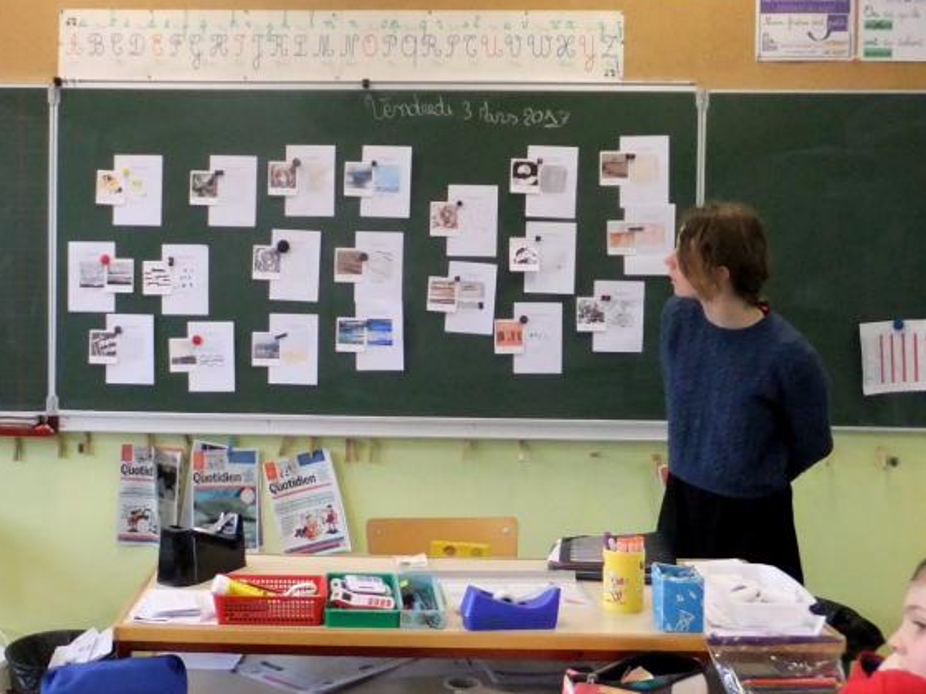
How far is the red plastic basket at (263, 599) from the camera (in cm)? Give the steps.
Edges: (213, 599), (326, 599)
True size ≈ 21.2 cm
Size in pixels = 326 - 213 = 113 px
Focal length ≈ 1090 px
Distance = focal length · true size / size in pixels = 1090 · 21.2 / 113 = 204.5 cm
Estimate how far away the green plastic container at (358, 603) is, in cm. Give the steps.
Edges: (324, 602), (402, 602)
True size ≈ 14.5 cm
Size in pixels = 402 - 324 = 78 px
Distance = focal length · true size / size in pixels = 1090 · 14.5 / 78 = 202.6 cm
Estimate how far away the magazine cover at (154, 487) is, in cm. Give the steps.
Edges: (151, 442), (148, 544)
True size ≈ 33.6 cm
Size in pixels = √((151 - 148)² + (544 - 442)²) = 102 px
Distance = focal length · true size / size in pixels = 1090 · 33.6 / 102 = 359.1 cm
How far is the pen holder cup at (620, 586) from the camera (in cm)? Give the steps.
Edges: (623, 550), (622, 615)
True size ≈ 12.6 cm
Size in pixels = √((623 - 622)² + (615 - 550)²) = 65 px
Distance = focal length · true size / size in pixels = 1090 · 12.6 / 65 = 211.3 cm
